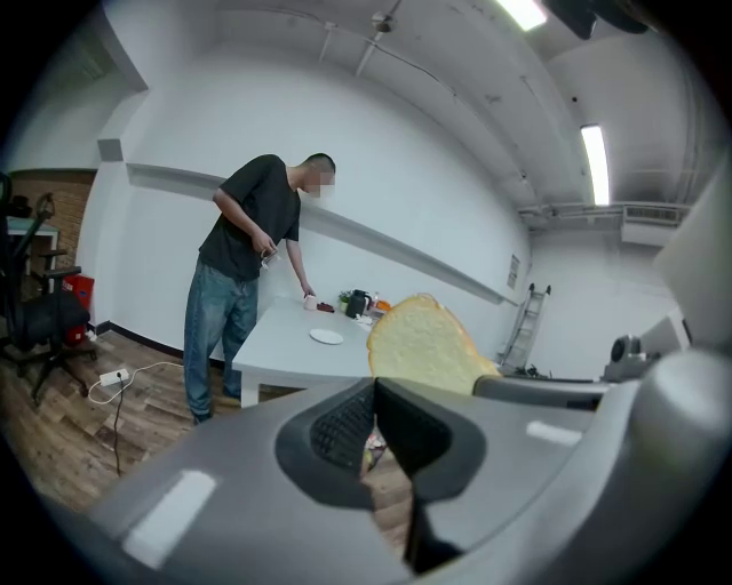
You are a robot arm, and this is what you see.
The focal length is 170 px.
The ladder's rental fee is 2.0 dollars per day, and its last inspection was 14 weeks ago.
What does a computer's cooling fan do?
It moves air through the computer to keep its parts from overheating.
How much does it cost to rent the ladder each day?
Renting the ladder costs 2.0 dollars per day.
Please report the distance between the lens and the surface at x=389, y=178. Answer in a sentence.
The surface at x=389, y=178 sits about 132 cm away.
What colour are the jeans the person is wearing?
The jeans are blue.
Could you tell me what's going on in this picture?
A person in a dark T-shirt and jeans leans over a white table in a large white-walled room, with a slice of bread and a black gripper close to the camera.
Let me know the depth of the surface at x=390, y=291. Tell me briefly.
Depth: 164 cm.
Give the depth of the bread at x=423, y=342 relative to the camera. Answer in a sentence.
I'd say 16 cm.
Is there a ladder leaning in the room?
Yes, near the far wall.
